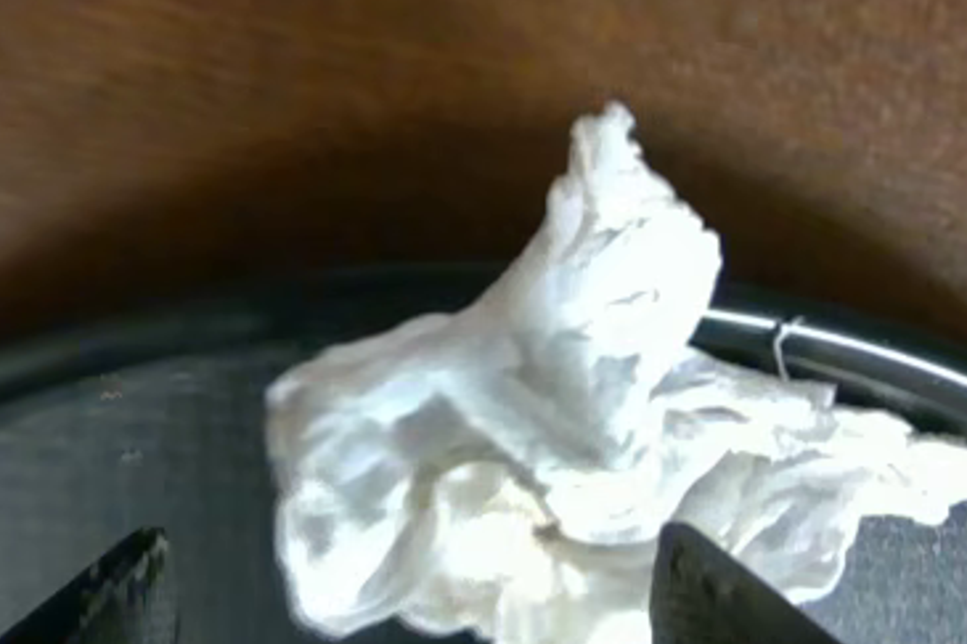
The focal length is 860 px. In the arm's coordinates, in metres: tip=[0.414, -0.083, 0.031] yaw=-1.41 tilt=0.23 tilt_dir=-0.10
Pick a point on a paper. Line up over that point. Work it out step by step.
Paper: at (499, 438)
Spot straight below the gripper: (407, 522)
Offset right in the image ≈ 0.011 m
Offset up in the image ≈ 0.010 m
Image right, in the arm's axes = (cos(yaw), sin(yaw)) = (cos(-1.41), sin(-1.41)) = (0.160, -0.987)
Image up, in the arm's axes = (-sin(yaw), cos(yaw)) = (0.987, 0.160)
Move = offset right × image right + offset up × image up = 0.011 × (0.160, -0.987) + 0.010 × (0.987, 0.160) = (0.012, -0.009) m
Target = tip + move = (0.414, -0.083) + (0.012, -0.009) = (0.426, -0.092) m
Length of the move = √(0.012² + (-0.009)²) = 0.015 m
Already lined up (within 0.02 m)? 0.015 < 0.02, so yes
